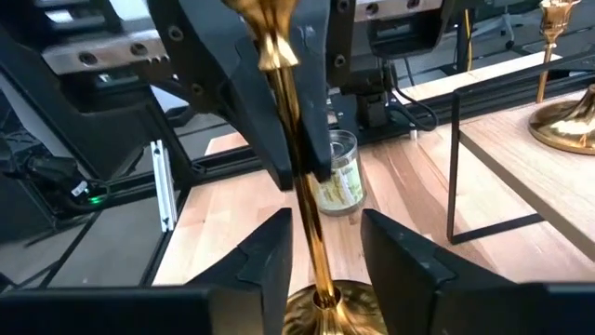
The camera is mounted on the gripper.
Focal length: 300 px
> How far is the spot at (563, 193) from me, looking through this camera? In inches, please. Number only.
6.7
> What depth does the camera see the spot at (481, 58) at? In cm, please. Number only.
271.6
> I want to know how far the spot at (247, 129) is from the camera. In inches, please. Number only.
3.5
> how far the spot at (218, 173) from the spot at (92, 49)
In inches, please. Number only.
17.9
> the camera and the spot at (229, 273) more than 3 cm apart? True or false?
true
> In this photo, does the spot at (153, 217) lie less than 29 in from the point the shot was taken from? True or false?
true
